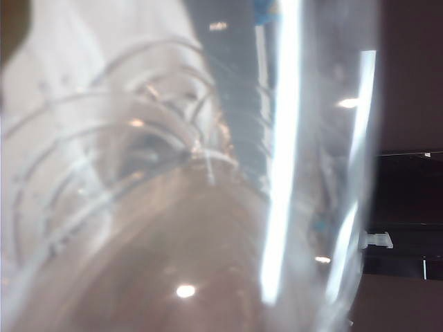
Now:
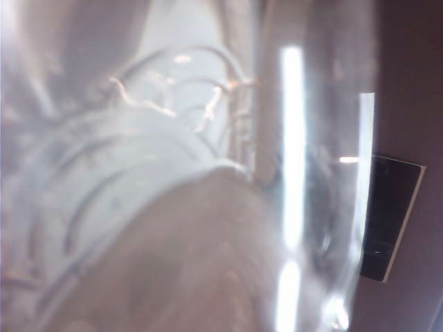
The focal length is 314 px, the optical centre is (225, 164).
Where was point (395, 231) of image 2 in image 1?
out of view
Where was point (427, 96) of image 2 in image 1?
out of view
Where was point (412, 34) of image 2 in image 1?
[423, 24]
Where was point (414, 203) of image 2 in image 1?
out of view
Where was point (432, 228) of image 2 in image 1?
out of view
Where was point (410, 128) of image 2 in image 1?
out of view
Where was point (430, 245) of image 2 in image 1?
out of view
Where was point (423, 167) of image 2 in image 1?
out of view
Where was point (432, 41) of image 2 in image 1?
out of view
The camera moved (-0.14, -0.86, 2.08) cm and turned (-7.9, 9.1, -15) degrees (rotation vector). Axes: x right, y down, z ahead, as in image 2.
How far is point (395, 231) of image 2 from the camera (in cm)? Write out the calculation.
In image 1: out of view, so can't triangulate
Estimated depth ≈ 48.9 cm
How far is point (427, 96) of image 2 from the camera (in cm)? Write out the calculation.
In image 1: out of view, so can't triangulate
Estimated depth ≈ 45.3 cm
